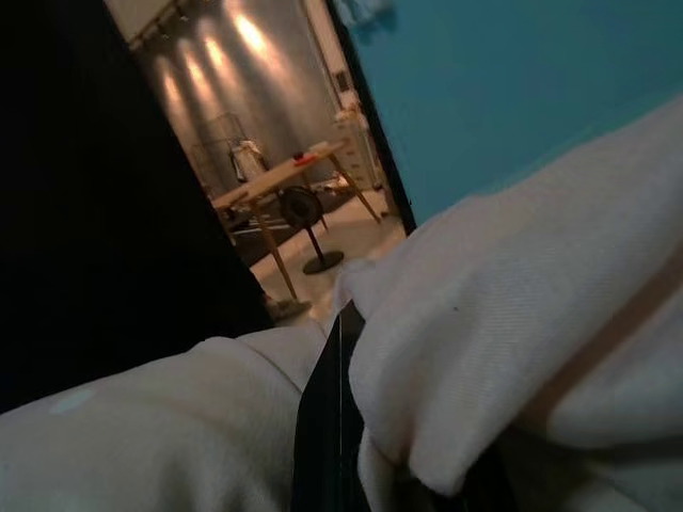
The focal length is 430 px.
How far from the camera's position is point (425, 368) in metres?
0.061

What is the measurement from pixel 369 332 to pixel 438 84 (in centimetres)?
50.9

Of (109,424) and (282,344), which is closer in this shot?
(109,424)

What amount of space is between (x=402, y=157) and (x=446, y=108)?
0.099 meters

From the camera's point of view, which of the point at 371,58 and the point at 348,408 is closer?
the point at 348,408

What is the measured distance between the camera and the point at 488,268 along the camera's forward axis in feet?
0.198

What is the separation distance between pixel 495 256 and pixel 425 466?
0.104 ft

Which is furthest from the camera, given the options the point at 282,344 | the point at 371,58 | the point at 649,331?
the point at 371,58

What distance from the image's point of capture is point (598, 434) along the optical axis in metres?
0.060

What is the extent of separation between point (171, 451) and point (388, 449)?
0.124 ft

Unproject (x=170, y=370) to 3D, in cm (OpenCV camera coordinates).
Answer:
(-4.0, 2.8, 10.1)

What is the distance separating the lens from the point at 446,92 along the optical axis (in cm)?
51.2

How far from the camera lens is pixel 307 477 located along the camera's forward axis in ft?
0.209

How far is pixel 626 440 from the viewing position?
0.060m

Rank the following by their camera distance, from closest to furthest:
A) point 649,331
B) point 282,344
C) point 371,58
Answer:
point 649,331 < point 282,344 < point 371,58

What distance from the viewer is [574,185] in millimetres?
64

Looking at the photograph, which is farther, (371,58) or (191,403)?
(371,58)

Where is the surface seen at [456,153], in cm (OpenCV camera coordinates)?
(14.4, -12.3, 54.1)

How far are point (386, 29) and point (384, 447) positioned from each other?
0.566 meters

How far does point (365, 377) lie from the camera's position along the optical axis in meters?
0.063

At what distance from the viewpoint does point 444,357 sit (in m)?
0.060

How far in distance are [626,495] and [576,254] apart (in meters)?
0.044

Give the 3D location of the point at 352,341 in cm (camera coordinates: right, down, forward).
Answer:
(0.2, 1.7, 7.8)
